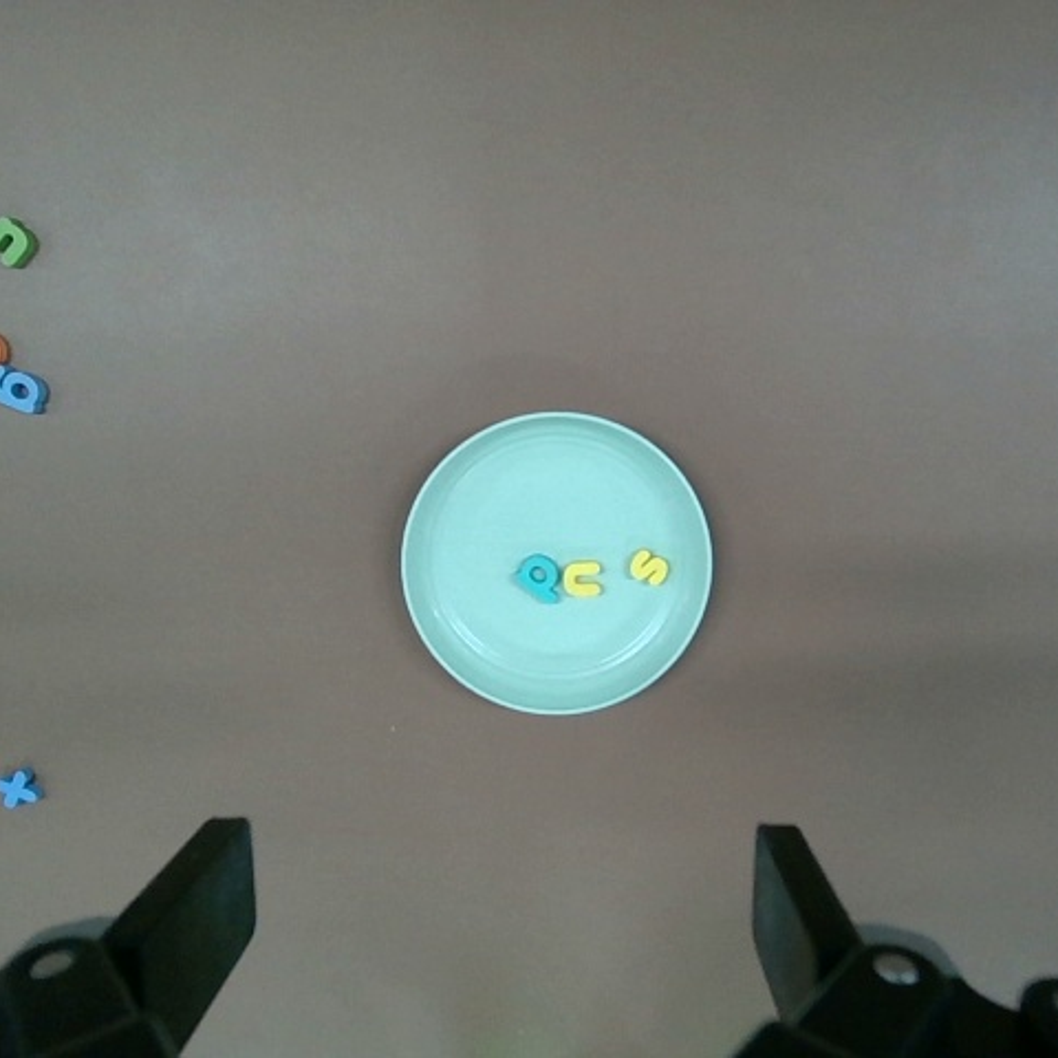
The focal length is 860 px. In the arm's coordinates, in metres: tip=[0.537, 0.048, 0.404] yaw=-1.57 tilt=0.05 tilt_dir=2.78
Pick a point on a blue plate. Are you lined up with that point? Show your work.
Blue plate: at (549, 497)
Spot straight below the gripper: (555, 524)
Gap right in the picture ≈ -0.003 m
Gap up in the picture ≈ 0.018 m
Picture right, in the arm's axes = (cos(yaw), sin(yaw)) = (cos(-1.57), sin(-1.57)) = (0.001, -1.000)
Picture up, in the arm's axes = (-sin(yaw), cos(yaw)) = (1.000, 0.001)
Move = gap right × picture right + gap up × picture up = -0.003 × (0.001, -1.000) + 0.018 × (1.000, 0.001) = (0.018, 0.003) m
Goal = tip + move = (0.537, 0.048) + (0.018, 0.003) = (0.555, 0.051) m
Distance to move = √(0.018² + 0.003²) = 0.018 m
Lined up (within 0.02 m)? 0.018 < 0.02, so yes
